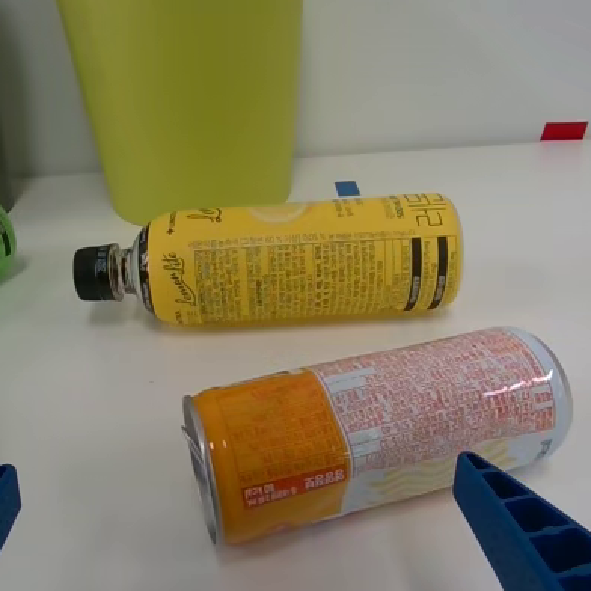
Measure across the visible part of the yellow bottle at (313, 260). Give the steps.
Actual size ≈ 20.5 cm
Endpoints: (74, 279), (462, 249)
Apparent size = √((462 - 74)² + (279 - 249)²) = 389 px
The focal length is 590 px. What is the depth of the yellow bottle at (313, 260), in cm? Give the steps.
Distance from the camera = focal length × actual size / apparent size = 590 × 20.5 / 389 = 31.1 cm
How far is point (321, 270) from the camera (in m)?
0.302
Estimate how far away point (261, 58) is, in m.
0.415
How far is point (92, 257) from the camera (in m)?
0.325
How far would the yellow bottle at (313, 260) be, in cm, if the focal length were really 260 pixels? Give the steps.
Distance from the camera = focal length × actual size / apparent size = 260 × 20.5 / 389 = 13.7 cm
